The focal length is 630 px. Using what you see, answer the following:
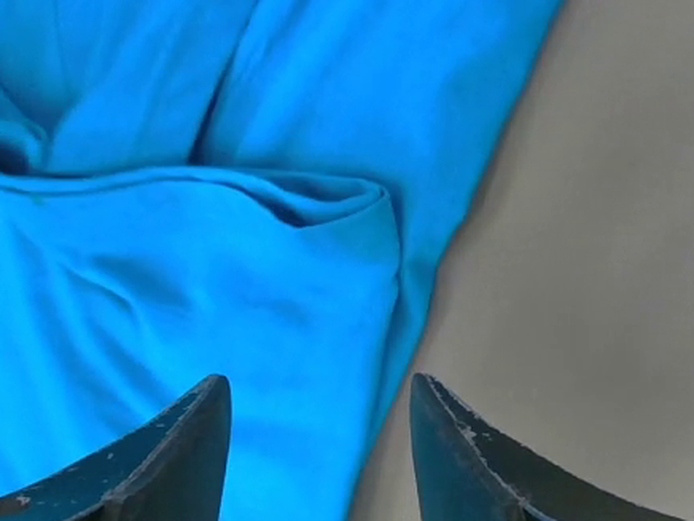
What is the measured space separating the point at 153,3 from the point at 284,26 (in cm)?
5.6

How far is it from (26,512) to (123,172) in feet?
0.56

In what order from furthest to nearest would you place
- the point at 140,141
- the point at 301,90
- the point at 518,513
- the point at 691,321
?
the point at 140,141 > the point at 301,90 > the point at 691,321 > the point at 518,513

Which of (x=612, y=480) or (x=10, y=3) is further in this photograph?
(x=10, y=3)

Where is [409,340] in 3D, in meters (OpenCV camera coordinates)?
(0.020, 0.025, 0.194)

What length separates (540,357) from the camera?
184 millimetres

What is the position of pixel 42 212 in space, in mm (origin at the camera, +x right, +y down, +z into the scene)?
(-119, -19, 242)

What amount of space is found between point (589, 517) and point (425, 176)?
12.6 cm

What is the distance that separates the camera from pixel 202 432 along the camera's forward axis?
0.11 meters

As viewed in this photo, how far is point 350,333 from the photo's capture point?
7.76 inches

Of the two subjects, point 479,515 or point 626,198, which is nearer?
point 479,515

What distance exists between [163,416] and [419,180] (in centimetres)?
10.5

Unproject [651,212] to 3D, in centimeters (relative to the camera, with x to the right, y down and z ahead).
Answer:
(8.2, -1.3, 17.0)

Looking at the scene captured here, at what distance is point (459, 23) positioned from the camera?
17.7 cm

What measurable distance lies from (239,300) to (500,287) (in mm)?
86

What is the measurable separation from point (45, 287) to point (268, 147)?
120 mm

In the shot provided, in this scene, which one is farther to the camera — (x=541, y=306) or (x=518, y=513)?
(x=541, y=306)

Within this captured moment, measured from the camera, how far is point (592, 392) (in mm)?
179

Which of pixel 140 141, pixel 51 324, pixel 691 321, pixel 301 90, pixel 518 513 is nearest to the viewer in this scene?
pixel 518 513

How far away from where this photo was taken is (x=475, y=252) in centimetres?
19.0

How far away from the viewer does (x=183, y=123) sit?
21.5 centimetres

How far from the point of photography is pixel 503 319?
0.19 metres

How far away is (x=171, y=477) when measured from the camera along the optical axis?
0.296 ft
